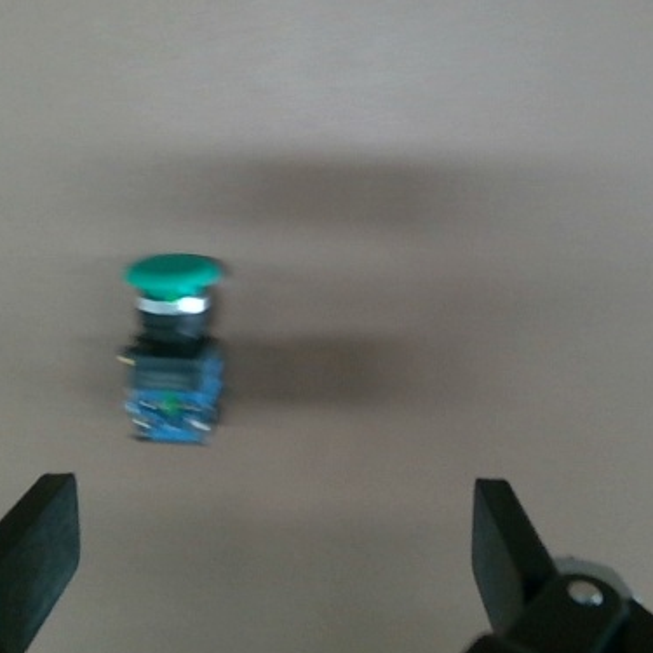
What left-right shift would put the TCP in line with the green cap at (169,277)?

My estimate is 52 millimeters left.

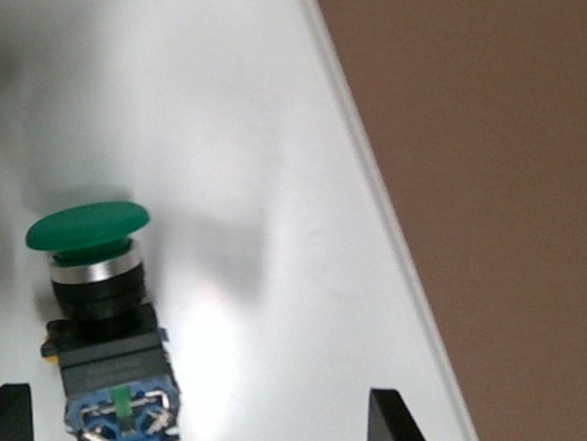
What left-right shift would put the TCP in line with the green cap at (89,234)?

My estimate is 45 millimeters left.

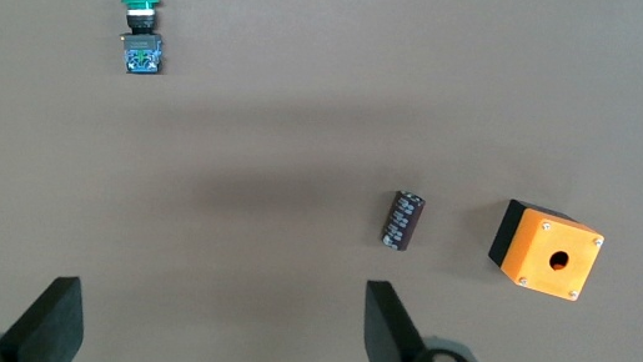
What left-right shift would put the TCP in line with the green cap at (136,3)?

My estimate is 111 millimeters left.

